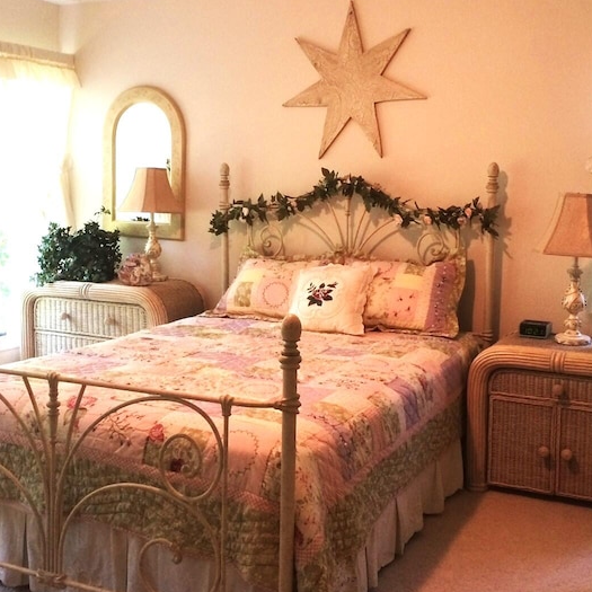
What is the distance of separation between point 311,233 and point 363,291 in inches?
26.6

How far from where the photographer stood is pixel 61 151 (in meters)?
4.84

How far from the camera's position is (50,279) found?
176 inches

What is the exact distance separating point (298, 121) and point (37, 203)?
1.68 meters

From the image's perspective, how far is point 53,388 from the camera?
2.23 metres

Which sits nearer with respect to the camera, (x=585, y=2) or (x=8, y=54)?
(x=585, y=2)

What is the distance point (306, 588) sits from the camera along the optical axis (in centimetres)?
202

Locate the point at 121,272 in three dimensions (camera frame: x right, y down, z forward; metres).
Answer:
(-0.97, -0.13, 4.37)

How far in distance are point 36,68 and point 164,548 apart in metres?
3.28

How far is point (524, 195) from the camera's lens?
3.73 metres

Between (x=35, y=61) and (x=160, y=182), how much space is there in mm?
1067

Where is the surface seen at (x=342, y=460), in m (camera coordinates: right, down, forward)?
(0.13, 0.47, 2.28)

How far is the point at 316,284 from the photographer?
371 centimetres

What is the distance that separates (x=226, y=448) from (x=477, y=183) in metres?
2.26

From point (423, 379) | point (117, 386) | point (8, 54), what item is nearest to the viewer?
point (117, 386)

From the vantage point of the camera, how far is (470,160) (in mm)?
3818

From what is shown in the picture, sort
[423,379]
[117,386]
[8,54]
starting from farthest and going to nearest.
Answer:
[8,54] > [423,379] > [117,386]

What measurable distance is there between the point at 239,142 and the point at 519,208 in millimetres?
1590

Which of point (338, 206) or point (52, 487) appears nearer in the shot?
point (52, 487)

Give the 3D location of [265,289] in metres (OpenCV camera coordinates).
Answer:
(-0.15, -0.03, 3.95)

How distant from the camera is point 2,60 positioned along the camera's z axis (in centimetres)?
434

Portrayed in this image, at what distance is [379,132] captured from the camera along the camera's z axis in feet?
13.1

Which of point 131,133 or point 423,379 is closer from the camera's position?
point 423,379
